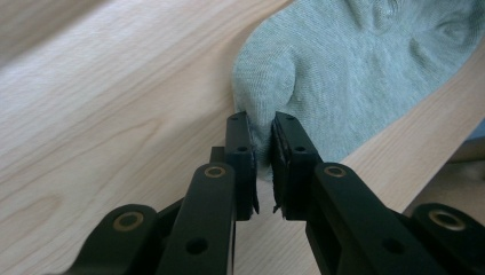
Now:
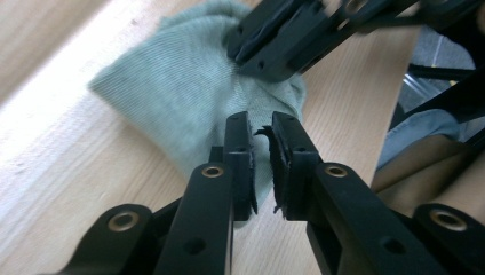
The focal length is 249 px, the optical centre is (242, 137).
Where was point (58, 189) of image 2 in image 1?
[236, 24]
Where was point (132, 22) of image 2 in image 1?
out of view
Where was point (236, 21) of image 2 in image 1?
out of view
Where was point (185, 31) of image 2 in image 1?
out of view
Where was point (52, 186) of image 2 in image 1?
[232, 19]
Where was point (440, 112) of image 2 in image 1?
out of view
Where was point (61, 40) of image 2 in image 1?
out of view
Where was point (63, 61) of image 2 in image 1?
out of view
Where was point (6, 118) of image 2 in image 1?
out of view
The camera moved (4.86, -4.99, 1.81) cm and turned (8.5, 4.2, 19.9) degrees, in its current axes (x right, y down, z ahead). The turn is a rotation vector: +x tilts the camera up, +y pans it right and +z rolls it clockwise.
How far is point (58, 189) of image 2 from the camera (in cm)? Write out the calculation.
Same point in image 1: (236, 24)
Lens distortion: small
Corrected for the turn = (236, 24) rotated by (-8.5, -4.2, -19.9) degrees = (188, 76)
Disparity in x = 188 − 58 = 130 px
Pixels from centre = 188 − 242 = -54 px
Depth = (focal length × move right − pixels from centre × move ahead) ÷ disparity = (249 × 4.86 − (-54) × 1.81) ÷ 130 = (1210.14 − (-97.74)) ÷ 130 = 1307.88 ÷ 130 = 10.1 cm
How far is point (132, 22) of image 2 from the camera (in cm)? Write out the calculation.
Same point in image 1: out of view, so can't triangulate
Depth by eye ≈ 12.4 cm
